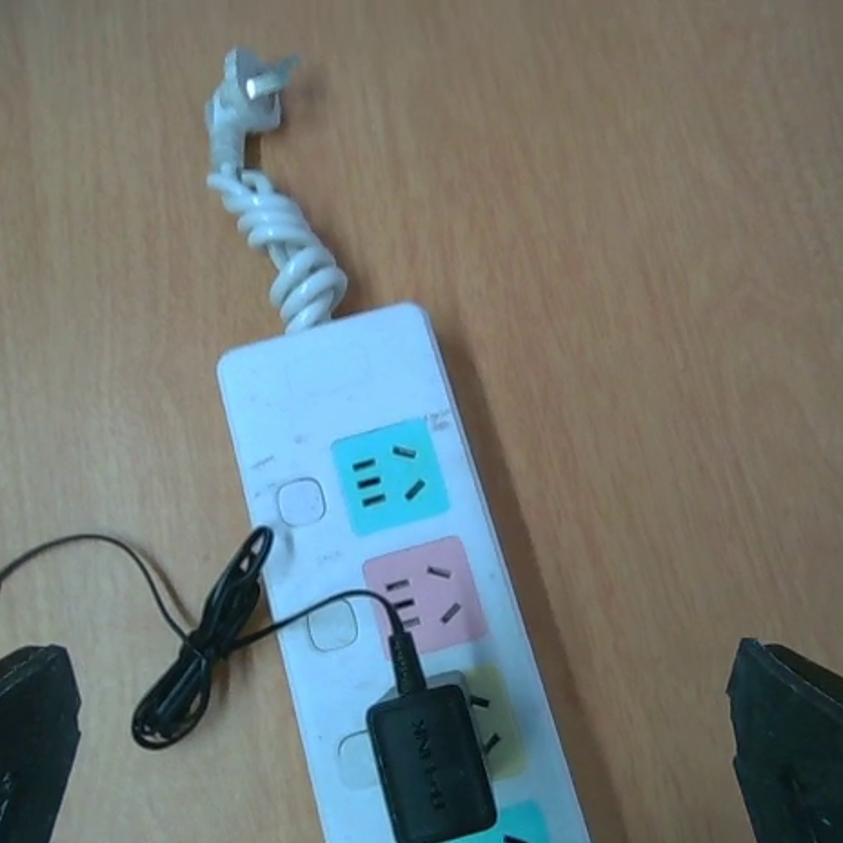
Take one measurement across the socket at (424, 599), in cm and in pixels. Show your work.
True size ≈ 3.3 cm
Edges: (410, 549), (440, 650)
Size in pixels = √((440 - 410)² + (650 - 549)²) = 105 px
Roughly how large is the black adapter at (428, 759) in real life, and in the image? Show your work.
True size ≈ 3.4 cm
Edges: (411, 693), (449, 837)
Size in pixels = √((449 - 411)² + (837 - 693)²) = 149 px
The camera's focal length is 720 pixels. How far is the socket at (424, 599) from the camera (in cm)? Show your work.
Distance = focal length · true size / size in pixels = 720 · 3.3 / 105 = 22.6 cm
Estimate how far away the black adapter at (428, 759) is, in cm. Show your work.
Distance = focal length · true size / size in pixels = 720 · 3.4 / 149 = 16.4 cm
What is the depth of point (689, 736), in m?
0.247
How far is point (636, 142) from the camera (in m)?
0.304
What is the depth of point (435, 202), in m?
0.300
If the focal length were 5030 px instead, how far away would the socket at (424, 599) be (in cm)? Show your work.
Distance = focal length · true size / size in pixels = 5030 · 3.3 / 105 = 158.1 cm
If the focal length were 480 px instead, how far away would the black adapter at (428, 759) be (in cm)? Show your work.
Distance = focal length · true size / size in pixels = 480 · 3.4 / 149 = 11.0 cm
